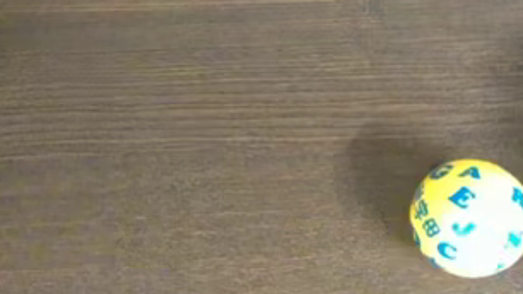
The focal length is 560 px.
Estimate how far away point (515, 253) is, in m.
0.29
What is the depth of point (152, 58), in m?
0.39
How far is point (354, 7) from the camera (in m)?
0.40
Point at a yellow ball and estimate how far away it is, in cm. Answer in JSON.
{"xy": [470, 214], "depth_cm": 29.0}
